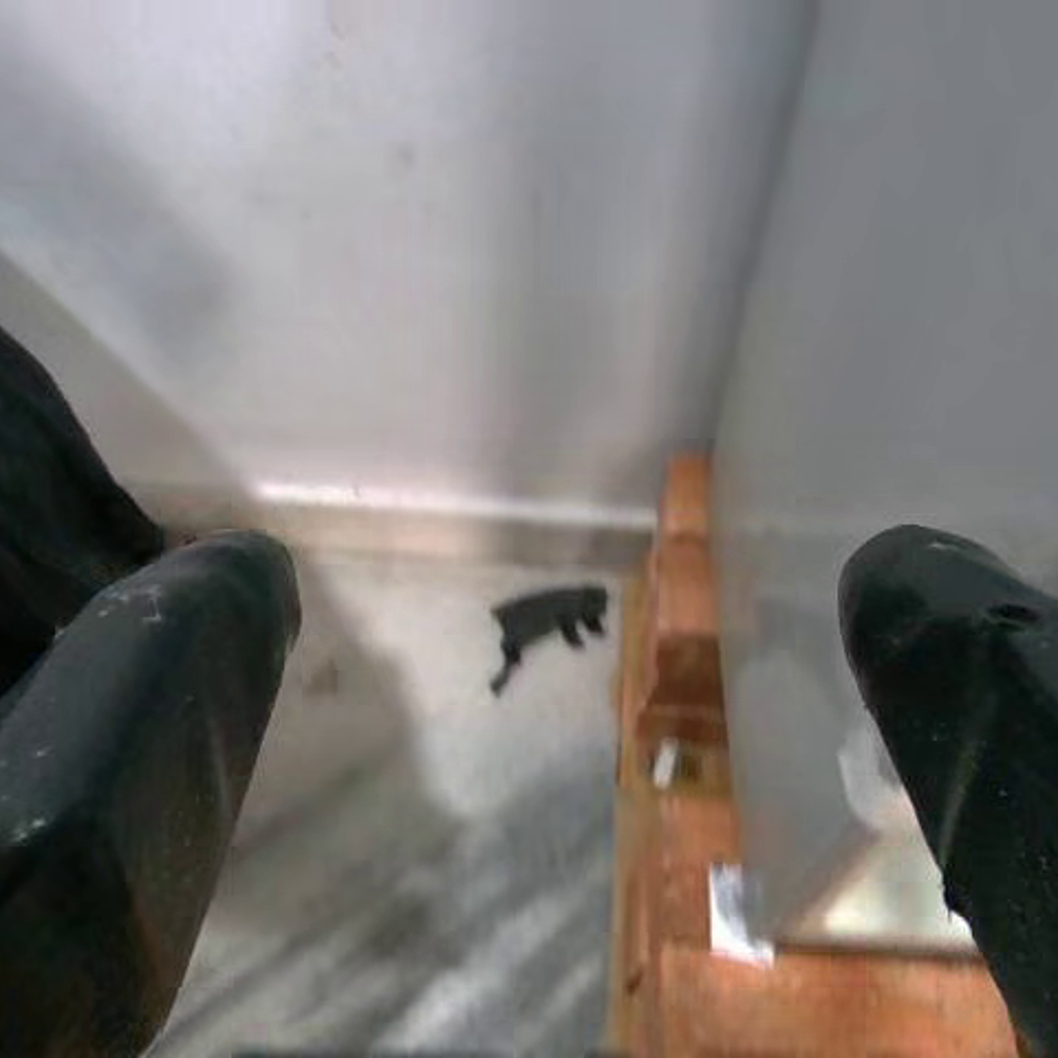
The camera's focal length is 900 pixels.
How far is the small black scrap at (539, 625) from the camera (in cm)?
96.1
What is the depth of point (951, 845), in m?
0.081
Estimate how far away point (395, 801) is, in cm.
81.7
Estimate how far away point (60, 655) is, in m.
0.067
